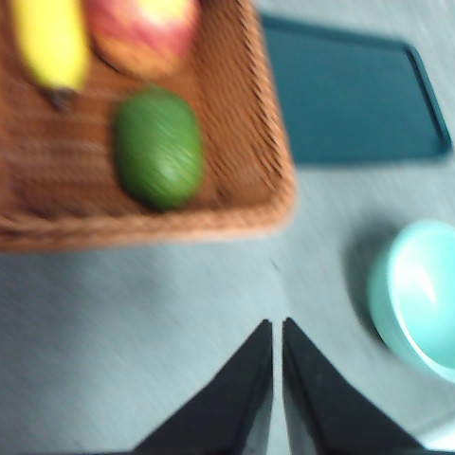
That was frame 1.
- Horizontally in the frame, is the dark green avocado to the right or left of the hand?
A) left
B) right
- A
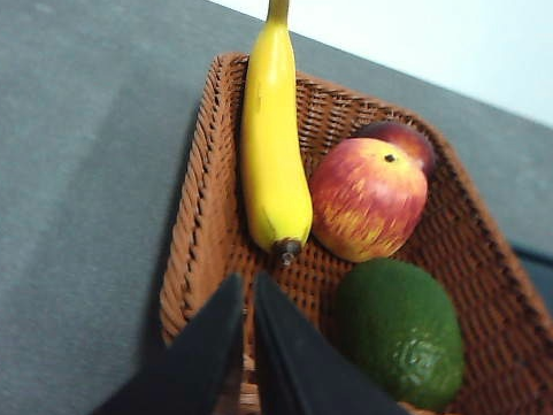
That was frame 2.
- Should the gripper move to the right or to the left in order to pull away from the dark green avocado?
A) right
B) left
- B
